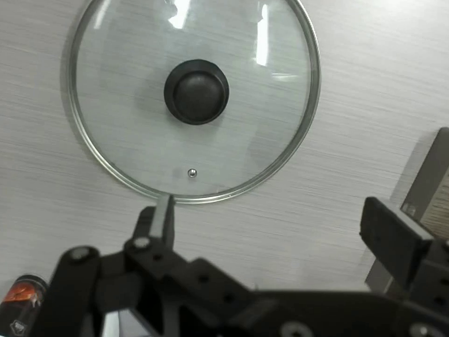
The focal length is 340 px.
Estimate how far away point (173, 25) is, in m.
0.325
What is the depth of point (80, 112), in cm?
34.7
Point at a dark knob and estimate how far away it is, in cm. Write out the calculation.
Pixel: (196, 87)
Edge pixels: (196, 59), (196, 124)
Size in the image = 124 - 59 = 65 px
Actual size ≈ 5.8 cm
Depth = focal length × actual size / size in the image = 340 × 5.8 / 65 = 30.3 cm
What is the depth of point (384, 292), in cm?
41.3
